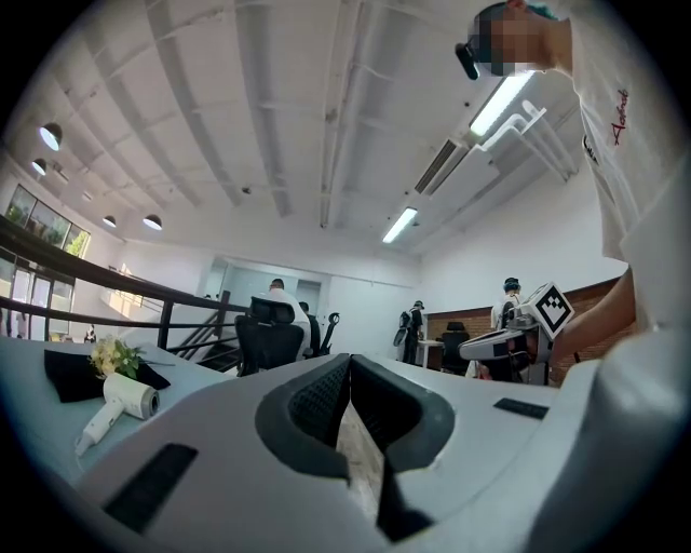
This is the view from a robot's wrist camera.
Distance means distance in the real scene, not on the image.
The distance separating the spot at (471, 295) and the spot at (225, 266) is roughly 6.87 m.
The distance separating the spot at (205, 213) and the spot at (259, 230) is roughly 1.98 m.
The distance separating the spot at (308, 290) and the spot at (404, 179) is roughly 4.47 m.
